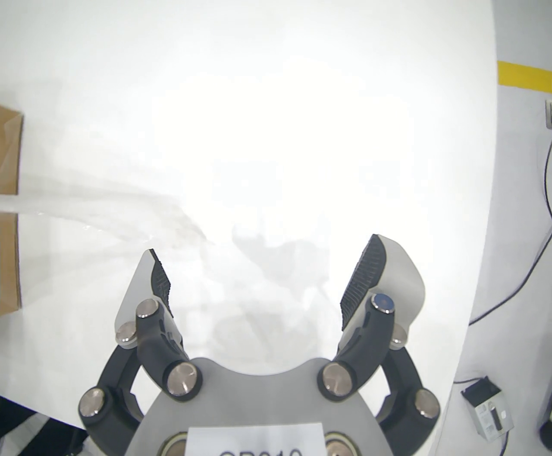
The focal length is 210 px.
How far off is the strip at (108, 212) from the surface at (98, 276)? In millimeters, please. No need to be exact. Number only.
73
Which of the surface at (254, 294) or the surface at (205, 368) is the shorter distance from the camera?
surface at (205, 368)
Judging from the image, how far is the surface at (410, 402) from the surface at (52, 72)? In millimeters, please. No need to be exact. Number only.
408
